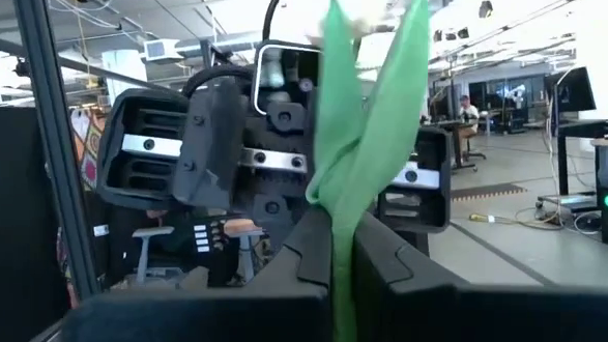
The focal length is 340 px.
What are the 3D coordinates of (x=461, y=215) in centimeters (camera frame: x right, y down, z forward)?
(171.7, 47.8, 371.5)

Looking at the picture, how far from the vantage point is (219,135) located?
16.9 centimetres

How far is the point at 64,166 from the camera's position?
516mm

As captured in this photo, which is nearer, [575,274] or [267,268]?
[267,268]

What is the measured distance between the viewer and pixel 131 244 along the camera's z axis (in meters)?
2.293

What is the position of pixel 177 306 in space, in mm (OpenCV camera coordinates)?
(-13, 14, 34)

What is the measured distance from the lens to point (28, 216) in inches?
95.80

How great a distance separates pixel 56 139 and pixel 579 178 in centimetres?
425.2

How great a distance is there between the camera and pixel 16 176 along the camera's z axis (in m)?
2.339

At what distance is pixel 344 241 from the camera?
0.291 feet

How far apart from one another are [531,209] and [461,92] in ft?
6.712

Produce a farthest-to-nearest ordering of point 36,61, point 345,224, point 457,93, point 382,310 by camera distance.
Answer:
point 457,93 → point 36,61 → point 345,224 → point 382,310

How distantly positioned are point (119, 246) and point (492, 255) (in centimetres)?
287.7

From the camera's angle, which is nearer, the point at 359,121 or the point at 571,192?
the point at 359,121

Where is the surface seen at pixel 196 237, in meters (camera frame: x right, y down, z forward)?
(-0.655, 0.405, 2.029)

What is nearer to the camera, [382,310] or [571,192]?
[382,310]

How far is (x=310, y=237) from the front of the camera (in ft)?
0.257

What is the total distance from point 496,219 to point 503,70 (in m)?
2.407

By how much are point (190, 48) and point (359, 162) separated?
5.219m

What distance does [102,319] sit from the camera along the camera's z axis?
3.5 centimetres

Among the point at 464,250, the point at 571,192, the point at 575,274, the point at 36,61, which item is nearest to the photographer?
the point at 36,61

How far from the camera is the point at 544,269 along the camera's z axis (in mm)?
2486

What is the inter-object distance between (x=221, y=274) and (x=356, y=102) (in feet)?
7.408
